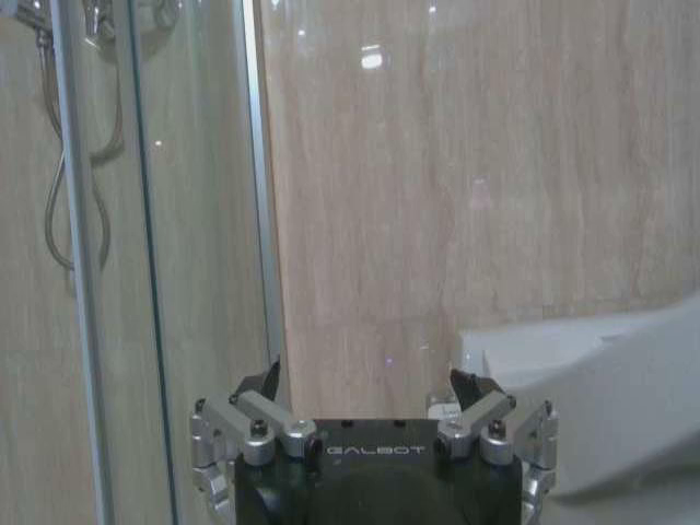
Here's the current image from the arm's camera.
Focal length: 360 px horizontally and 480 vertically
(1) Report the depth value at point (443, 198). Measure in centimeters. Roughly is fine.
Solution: about 79 cm
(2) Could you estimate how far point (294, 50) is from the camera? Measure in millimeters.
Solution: about 853 mm
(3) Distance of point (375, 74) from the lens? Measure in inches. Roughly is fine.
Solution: about 32 in
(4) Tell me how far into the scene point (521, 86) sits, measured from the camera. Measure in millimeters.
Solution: about 772 mm
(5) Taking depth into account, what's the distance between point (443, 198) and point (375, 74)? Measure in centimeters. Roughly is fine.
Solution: about 27 cm
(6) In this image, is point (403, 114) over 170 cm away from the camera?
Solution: no
